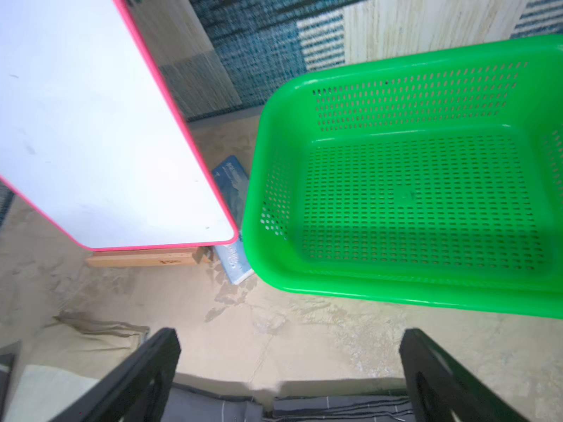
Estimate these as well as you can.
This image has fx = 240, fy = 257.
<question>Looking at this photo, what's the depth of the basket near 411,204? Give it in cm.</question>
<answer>about 31.9 centimetres</answer>
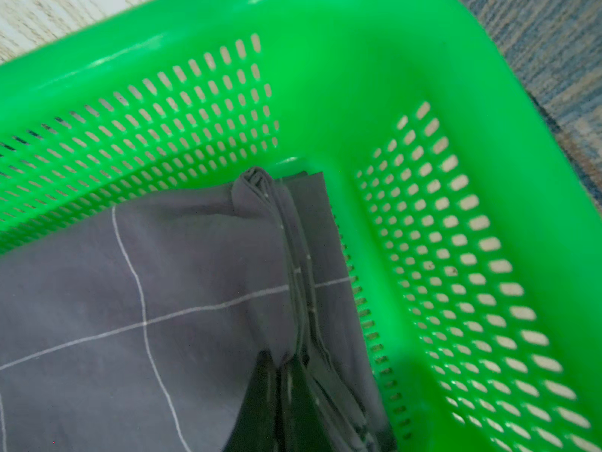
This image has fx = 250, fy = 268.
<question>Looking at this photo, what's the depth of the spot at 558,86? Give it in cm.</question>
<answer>about 18.8 centimetres</answer>
